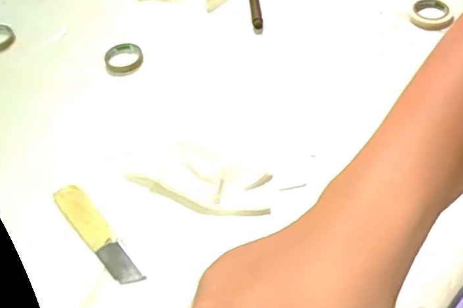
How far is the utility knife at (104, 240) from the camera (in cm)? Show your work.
Opposite edges: (62, 188), (133, 283)
Real size parallel to the image plane ≈ 8.5 cm
Size in pixels = √((133 − 62)² + (283 − 188)²) = 119 px
Focal length ≈ 520 px
Distance from the camera = focal length × real size ÷ size in pixels = 520 × 8.5 ÷ 119 = 37.1 cm
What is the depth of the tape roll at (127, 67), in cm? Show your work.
Opposite edges: (103, 59), (143, 59)
Real size parallel to the image plane ≈ 3.6 cm
Size in pixels = 143 − 103 = 40 px
Distance from the camera = focal length × real size ÷ size in pixels = 520 × 3.6 ÷ 40 = 46.8 cm
